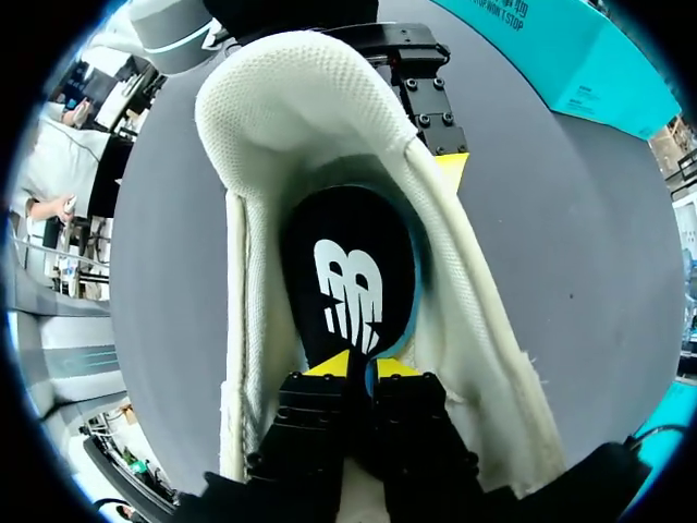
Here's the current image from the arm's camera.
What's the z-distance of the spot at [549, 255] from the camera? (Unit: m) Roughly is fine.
About 0.12 m.

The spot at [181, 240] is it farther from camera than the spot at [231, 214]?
Yes.

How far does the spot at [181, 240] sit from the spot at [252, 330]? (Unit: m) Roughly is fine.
About 0.18 m.

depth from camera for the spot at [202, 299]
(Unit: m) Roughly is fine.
About 0.16 m.

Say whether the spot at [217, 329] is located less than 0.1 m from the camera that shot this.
No.

